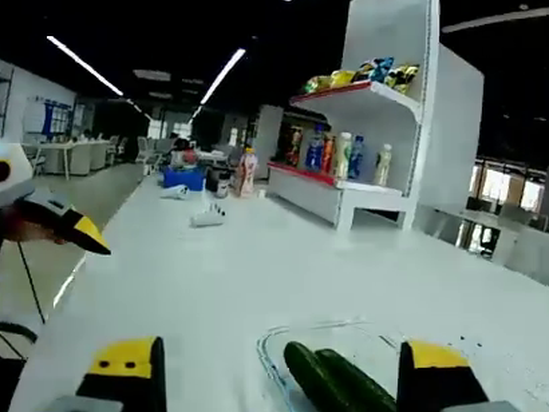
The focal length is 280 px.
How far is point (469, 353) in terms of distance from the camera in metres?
0.30

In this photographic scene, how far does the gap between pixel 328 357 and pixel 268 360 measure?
77 mm

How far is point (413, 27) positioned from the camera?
992 mm

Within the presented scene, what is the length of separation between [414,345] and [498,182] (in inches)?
268.75

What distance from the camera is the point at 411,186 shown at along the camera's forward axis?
3.432 ft

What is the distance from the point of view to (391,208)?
1034 mm

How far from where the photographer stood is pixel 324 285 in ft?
1.70

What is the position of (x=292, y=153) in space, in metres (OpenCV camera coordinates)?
(0.094, -0.276, 1.452)

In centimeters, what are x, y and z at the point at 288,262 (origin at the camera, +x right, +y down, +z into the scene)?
(3.1, 12.4, 60.8)

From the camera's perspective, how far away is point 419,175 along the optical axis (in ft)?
3.46

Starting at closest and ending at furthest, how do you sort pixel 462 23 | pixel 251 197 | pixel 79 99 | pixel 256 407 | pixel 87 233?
pixel 256 407, pixel 87 233, pixel 251 197, pixel 462 23, pixel 79 99

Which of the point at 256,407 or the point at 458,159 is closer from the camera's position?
the point at 256,407

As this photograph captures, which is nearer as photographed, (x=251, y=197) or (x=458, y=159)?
(x=251, y=197)

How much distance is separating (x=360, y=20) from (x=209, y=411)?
1.83 meters

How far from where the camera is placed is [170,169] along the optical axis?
1298 millimetres

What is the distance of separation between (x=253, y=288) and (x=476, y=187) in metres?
6.76

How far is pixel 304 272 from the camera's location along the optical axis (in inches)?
22.45

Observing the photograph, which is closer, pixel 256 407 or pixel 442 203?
pixel 256 407

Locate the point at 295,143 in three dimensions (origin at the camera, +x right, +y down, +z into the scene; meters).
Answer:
(0.106, -0.321, 1.429)

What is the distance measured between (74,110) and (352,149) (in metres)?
7.34

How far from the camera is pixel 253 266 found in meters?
0.57

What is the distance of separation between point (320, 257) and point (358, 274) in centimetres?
11.3

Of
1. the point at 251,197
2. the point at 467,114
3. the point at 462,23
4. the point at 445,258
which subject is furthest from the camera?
the point at 467,114
